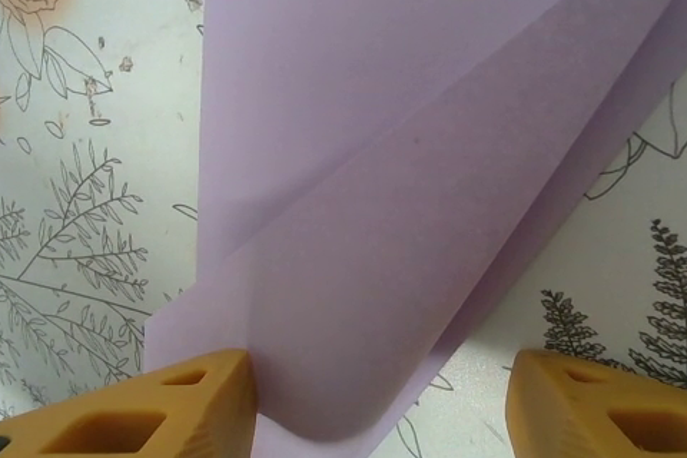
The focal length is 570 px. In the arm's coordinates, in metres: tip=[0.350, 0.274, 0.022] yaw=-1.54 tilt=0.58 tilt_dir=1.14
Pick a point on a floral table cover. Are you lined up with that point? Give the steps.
Floral table cover: pixel (53, 115)
Going straight down, the gripper lands at: (387, 377)
Gap right in the picture ≈ -0.100 m
Gap up in the picture ≈ 0.038 m
Picture right, in the arm's axes = (cos(yaw), sin(yaw)) = (cos(-1.54), sin(-1.54)) = (0.031, -1.000)
Picture up, in the arm's axes = (-sin(yaw), cos(yaw)) = (1.000, 0.031)
Move = gap right · picture right + gap up · picture up = -0.100 · (0.031, -1.000) + 0.038 · (1.000, 0.031) = (0.035, 0.101) m
Goal = tip + move = (0.350, 0.274) + (0.035, 0.101) = (0.385, 0.375) m
Length of the move = √(0.035² + 0.101²) = 0.107 m
Lined up (within 0.02 m)? 0.107 ≥ 0.02, so no
